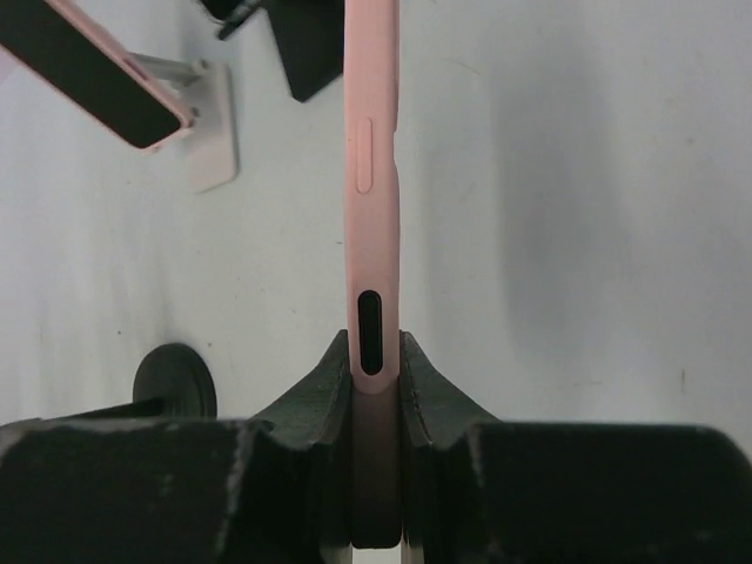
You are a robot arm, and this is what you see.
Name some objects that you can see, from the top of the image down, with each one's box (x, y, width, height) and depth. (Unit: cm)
pink smartphone: [0, 0, 193, 149], 30.5 cm
pink smartphone: [343, 0, 57, 395], 10.3 cm
black plastic part: [264, 0, 80, 102], 35.2 cm
white phone stand: [133, 54, 106, 139], 41.4 cm
black round base: [133, 343, 84, 75], 42.2 cm

